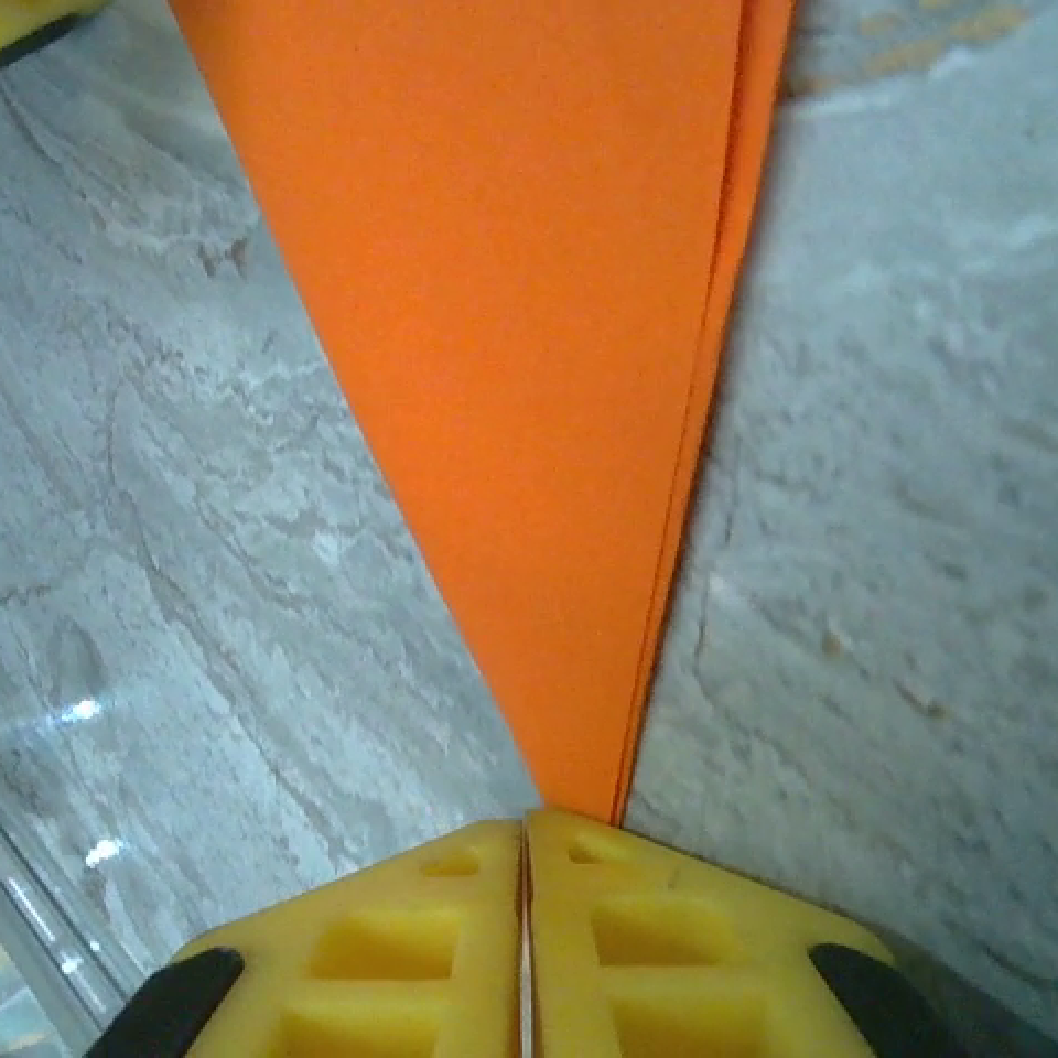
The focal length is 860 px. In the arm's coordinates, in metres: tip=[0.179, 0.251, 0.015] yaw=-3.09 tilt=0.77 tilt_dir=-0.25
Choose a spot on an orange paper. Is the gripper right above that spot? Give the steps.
Orange paper: pixel (505, 188)
Where the gripper would land: (544, 843)
Error right in the picture ≈ 0.001 m
Error up in the picture ≈ 0.067 m
Picture right, in the arm's axes = (cos(yaw), sin(yaw)) = (cos(-3.09), sin(-3.09)) = (-0.999, -0.052)
Picture up, in the arm's axes = (-sin(yaw), cos(yaw)) = (0.052, -0.999)
Move = error right * picture right + error up * picture up = 0.001 * (-0.999, -0.052) + 0.067 * (0.052, -0.999) = (0.002, -0.067) m
New position = tip + move = (0.179, 0.251) + (0.002, -0.067) = (0.181, 0.184) m
Length of the move = sqrt(0.002^2 + (-0.067)^2) = 0.067 m
Lined up (within 0.02 m)? 0.067 >= 0.02, so no
